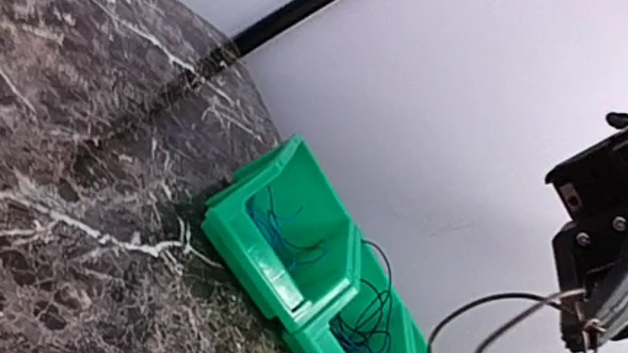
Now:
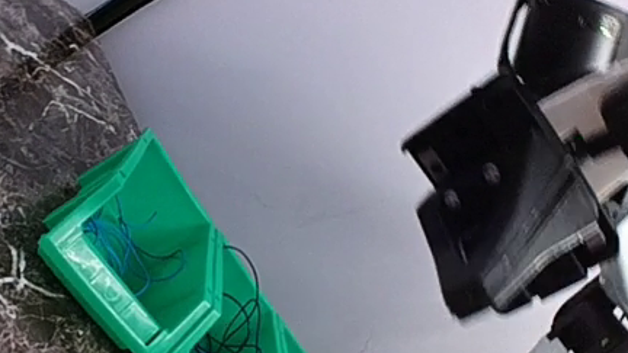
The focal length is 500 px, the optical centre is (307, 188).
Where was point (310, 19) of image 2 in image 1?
[438, 43]
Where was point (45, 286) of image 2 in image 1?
[206, 255]
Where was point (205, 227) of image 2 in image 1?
[346, 222]
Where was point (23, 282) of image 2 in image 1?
[189, 248]
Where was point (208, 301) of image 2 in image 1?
[348, 279]
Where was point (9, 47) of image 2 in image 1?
[171, 59]
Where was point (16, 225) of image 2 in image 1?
[183, 203]
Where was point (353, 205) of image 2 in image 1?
[479, 217]
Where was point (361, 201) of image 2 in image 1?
[486, 213]
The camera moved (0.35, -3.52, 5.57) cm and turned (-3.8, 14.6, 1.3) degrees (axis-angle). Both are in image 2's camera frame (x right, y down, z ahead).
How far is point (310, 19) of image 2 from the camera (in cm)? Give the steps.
Match in image 1: (438, 43)
Lens distortion: too large to triangulate
Estimated depth ≈ 75.3 cm
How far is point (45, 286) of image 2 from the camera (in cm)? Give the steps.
Match in image 1: (206, 255)
Lens distortion: too large to triangulate
Estimated depth ≈ 30.3 cm
